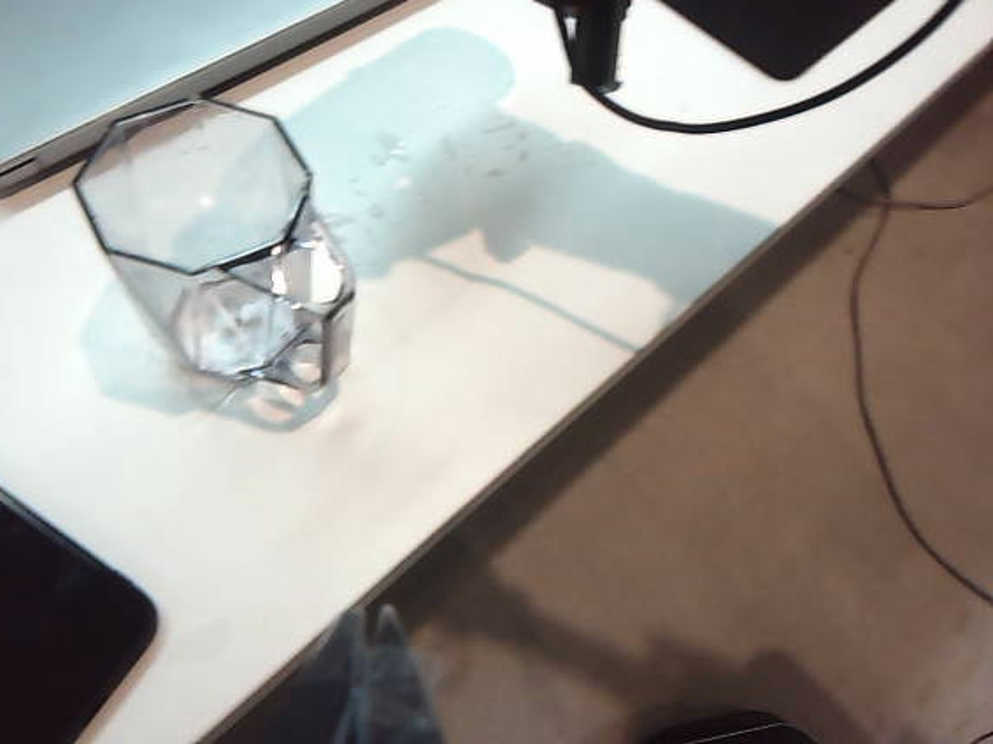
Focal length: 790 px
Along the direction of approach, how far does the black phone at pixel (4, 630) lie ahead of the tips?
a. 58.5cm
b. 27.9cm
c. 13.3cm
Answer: c.
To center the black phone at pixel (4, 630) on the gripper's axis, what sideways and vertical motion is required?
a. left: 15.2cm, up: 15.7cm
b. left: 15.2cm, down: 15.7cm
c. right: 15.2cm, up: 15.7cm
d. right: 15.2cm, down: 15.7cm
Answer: b.
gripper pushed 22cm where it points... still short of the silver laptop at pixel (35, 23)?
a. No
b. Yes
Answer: b.
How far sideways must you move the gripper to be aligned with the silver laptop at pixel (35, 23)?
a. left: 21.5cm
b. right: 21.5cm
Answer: a.
